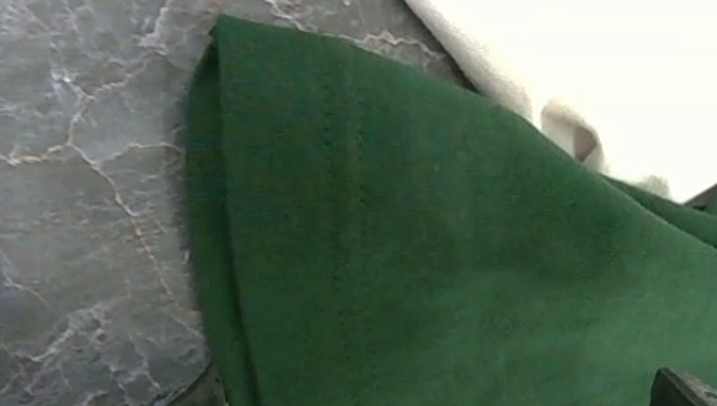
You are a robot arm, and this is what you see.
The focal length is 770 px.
Estimate how far from the lens the surface at [229, 206] is. (in centimetres) 14.8 cm
Give the depth of the surface at [320, 327] relative to the camera. (in centimetres) 15.6 cm
Estimate the distance from the camera to the surface at [306, 13]. (in centimetres) 16.1 cm
Camera distance of the surface at [646, 178]? (in centimetres) 16.9 cm
If you stretched a string from the surface at [646, 178] straight to the surface at [157, 387], how long would it be? (in centimetres) 11.3 cm
Find the distance between the surface at [157, 387] and the camera. (in centimetres) 15.0 cm
How far off is the surface at [380, 11] from whoever took this picture? (in centimetres) 16.7 cm
What is the distance between the camera and the surface at [290, 133]? (in centimetres) 15.0 cm
